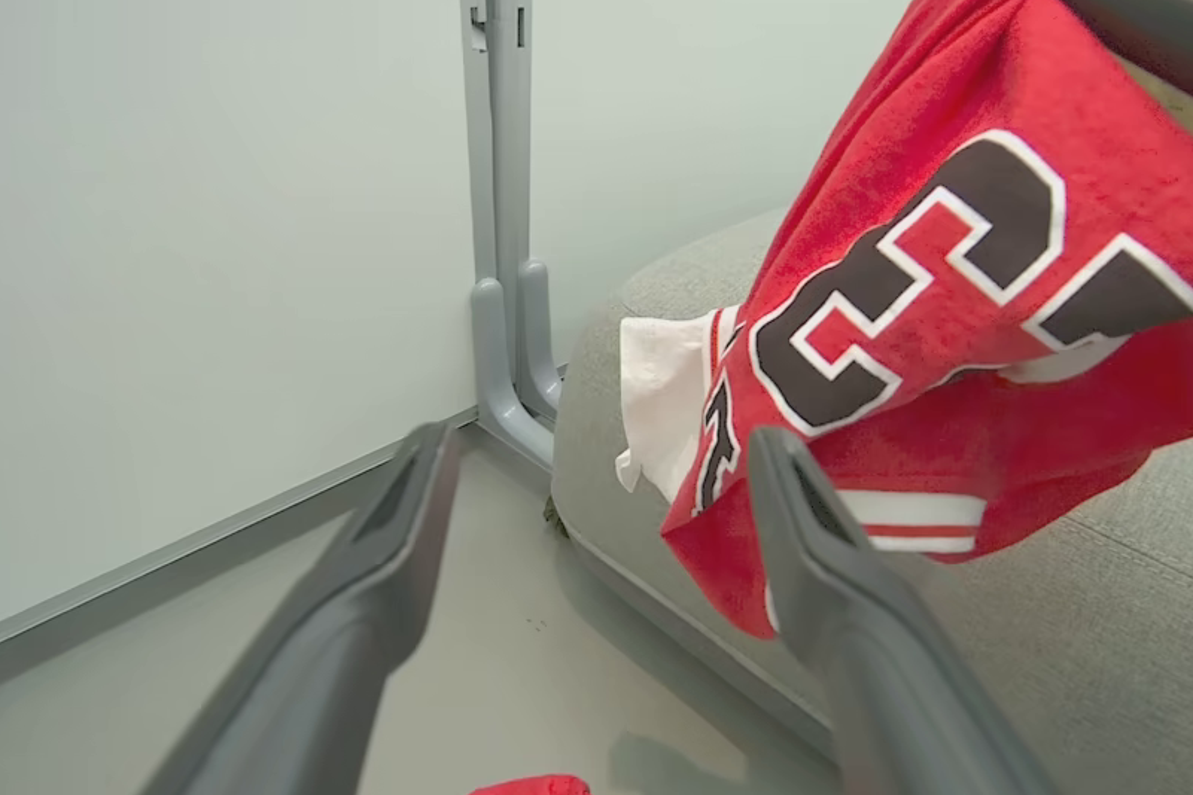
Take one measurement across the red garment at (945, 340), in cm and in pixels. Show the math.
Real size ≈ 13.2 cm
Edges: (820, 156), (1063, 513)
Size in pixels = √((1063 − 820)² + (513 − 156)²) = 432 px
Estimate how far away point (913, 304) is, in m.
0.180
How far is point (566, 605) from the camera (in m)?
0.746
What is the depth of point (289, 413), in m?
0.717
